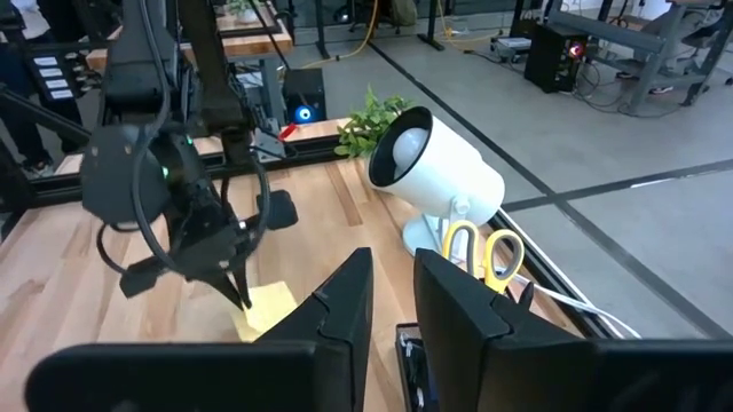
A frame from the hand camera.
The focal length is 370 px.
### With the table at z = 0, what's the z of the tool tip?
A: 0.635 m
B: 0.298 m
B

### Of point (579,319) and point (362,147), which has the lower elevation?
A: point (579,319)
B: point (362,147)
A

